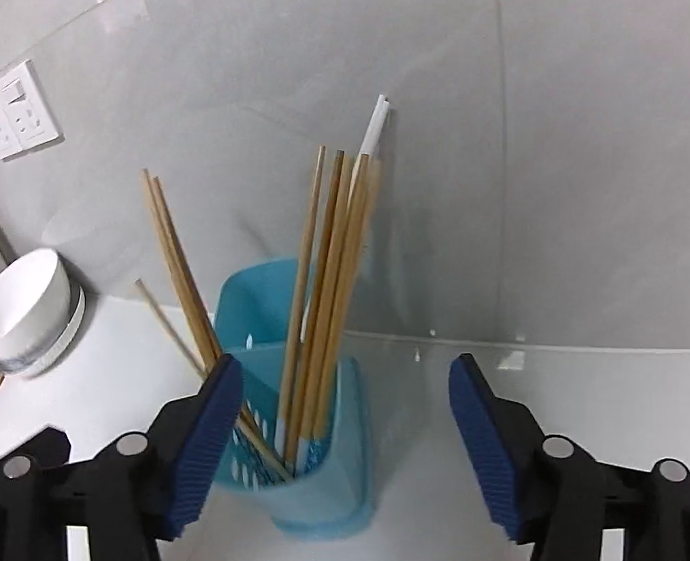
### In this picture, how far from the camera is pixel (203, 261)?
39.3 cm

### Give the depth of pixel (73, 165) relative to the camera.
35.1 cm

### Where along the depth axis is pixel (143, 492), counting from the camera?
6.7 cm

